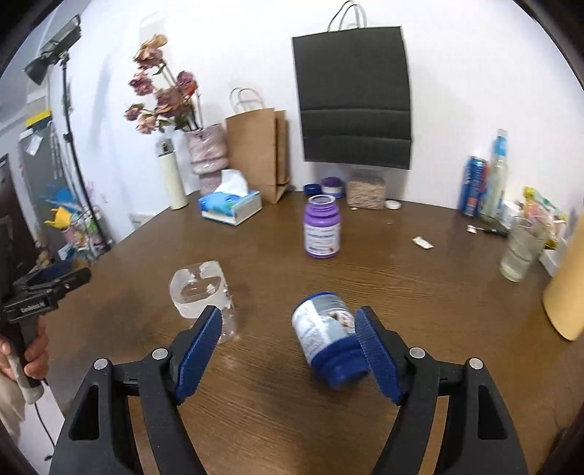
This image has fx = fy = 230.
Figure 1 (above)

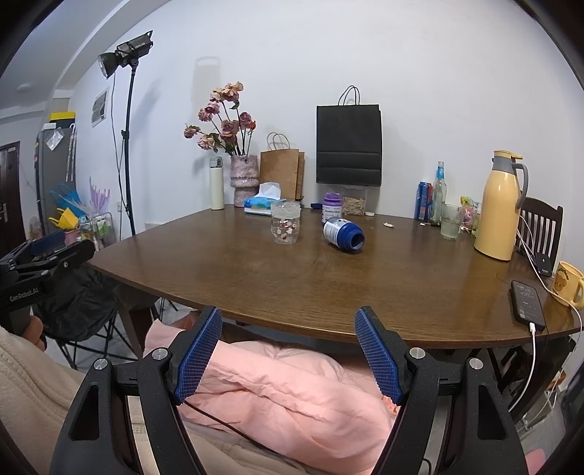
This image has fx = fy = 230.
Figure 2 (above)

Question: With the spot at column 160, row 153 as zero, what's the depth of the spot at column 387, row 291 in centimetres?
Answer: roughly -86.1 centimetres

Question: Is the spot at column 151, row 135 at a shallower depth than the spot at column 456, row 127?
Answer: no

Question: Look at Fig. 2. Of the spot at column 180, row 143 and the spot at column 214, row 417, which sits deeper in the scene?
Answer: the spot at column 180, row 143

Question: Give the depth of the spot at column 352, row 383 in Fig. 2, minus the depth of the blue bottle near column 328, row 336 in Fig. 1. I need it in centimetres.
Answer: 4.8 centimetres

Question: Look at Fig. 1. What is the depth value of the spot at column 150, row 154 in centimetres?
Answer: roughly 84.3 centimetres

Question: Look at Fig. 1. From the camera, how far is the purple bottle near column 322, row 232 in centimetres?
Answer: roughly 36.1 centimetres

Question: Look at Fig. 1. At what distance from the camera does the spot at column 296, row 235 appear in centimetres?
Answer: roughly 46.4 centimetres

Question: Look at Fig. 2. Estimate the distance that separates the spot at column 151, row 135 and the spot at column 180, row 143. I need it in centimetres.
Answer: roughly 31.4 centimetres

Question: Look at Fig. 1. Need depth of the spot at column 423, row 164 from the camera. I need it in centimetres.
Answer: roughly 49.6 centimetres

